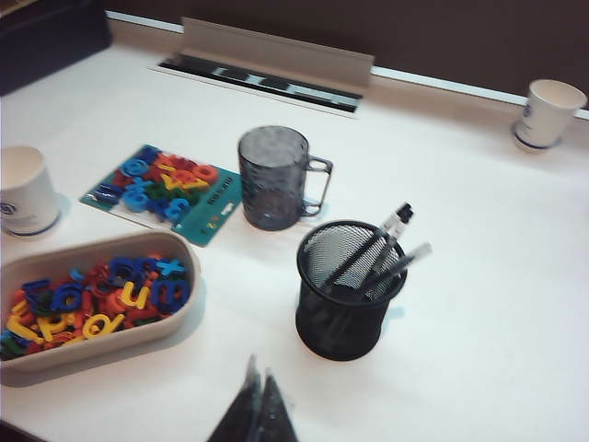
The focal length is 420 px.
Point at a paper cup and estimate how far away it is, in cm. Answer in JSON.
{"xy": [29, 207], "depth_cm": 43.0}
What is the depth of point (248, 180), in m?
0.45
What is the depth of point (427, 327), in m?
0.41
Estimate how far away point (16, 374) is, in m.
0.36
